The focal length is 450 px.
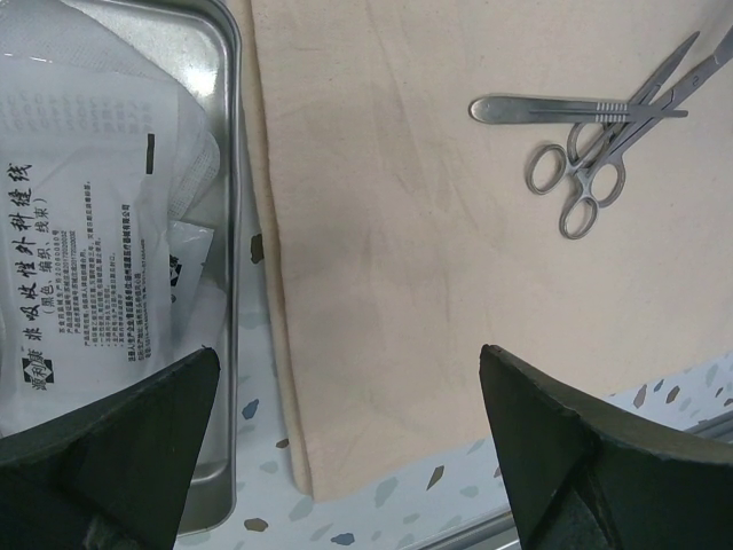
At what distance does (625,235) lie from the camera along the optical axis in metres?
0.265

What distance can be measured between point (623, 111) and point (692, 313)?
0.173 meters

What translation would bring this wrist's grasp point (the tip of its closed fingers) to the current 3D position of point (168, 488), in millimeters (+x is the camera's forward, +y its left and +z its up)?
(-39, 43, -28)

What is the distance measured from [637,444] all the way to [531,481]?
40mm

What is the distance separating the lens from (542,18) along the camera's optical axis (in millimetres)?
197

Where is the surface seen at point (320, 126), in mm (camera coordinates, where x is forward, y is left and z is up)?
(175, 21, 60)

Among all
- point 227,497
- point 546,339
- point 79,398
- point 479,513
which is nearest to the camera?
point 79,398

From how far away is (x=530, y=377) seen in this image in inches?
4.37

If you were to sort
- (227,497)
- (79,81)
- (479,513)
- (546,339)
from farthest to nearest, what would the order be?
(479,513), (546,339), (227,497), (79,81)

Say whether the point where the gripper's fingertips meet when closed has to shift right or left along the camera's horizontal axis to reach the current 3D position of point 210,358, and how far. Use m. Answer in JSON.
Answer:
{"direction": "left", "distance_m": 0.044}

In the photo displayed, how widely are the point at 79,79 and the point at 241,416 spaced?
0.487 ft

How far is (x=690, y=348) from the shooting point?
332 millimetres

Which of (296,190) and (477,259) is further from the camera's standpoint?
(477,259)

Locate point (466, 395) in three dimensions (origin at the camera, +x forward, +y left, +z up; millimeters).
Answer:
(256, -53, -67)

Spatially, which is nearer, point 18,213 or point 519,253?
point 18,213

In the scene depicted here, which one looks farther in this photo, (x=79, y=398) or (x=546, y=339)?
(x=546, y=339)

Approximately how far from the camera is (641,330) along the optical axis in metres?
0.301

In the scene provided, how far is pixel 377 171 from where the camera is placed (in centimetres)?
19.0

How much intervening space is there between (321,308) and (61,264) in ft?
0.322

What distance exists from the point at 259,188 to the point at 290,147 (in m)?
0.020

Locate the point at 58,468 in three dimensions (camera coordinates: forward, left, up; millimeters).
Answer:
(71, 50, -30)

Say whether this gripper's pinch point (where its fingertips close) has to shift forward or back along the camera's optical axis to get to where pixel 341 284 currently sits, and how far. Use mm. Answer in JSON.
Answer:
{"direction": "forward", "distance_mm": 53}

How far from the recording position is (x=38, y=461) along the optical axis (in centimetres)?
6.7

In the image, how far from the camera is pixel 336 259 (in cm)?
19.6

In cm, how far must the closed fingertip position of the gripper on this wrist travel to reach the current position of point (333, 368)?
6.8

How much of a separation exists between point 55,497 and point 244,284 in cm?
12.3

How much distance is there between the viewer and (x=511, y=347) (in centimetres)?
25.8
